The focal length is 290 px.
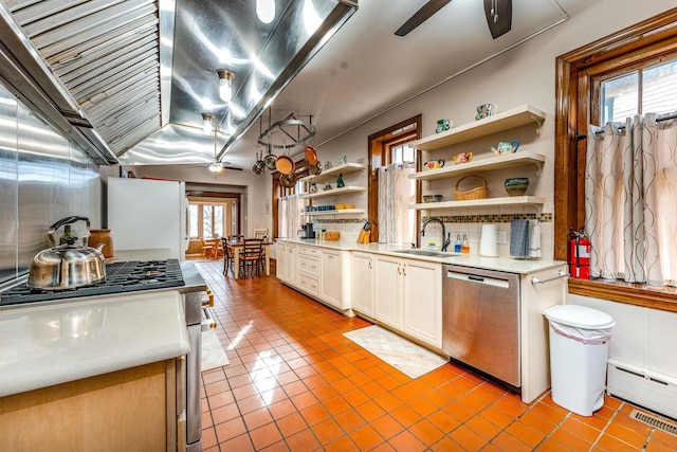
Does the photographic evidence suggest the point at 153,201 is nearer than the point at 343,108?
Yes

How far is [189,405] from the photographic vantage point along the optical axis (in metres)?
1.37

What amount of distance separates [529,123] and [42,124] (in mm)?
3331

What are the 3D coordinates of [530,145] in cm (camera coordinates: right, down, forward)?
(162, -68, 247)

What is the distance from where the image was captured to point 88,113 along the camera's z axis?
5.28 feet

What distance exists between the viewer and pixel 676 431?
1.62m

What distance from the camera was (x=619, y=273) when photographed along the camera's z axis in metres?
2.04

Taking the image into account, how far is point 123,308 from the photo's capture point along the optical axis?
104cm

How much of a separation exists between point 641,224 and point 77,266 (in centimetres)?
320

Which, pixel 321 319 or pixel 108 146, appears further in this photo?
pixel 321 319

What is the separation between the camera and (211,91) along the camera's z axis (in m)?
2.16

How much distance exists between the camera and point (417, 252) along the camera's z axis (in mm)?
3107

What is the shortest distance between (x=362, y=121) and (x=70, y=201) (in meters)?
3.43

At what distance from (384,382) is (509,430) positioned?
79cm

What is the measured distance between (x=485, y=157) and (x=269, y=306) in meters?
3.15

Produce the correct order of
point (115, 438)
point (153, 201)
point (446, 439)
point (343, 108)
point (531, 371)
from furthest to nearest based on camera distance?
1. point (343, 108)
2. point (153, 201)
3. point (531, 371)
4. point (446, 439)
5. point (115, 438)

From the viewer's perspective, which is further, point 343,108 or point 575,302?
point 343,108

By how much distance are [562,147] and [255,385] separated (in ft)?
9.45

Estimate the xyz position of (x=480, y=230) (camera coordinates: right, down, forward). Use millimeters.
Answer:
(1383, 41, 2848)

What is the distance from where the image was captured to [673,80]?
1.89m

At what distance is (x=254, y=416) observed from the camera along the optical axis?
5.78ft

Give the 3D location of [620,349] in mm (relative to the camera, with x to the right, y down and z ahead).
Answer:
(1879, 825, 1952)

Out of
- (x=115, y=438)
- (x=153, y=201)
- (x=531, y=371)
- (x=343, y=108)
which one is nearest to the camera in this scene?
(x=115, y=438)
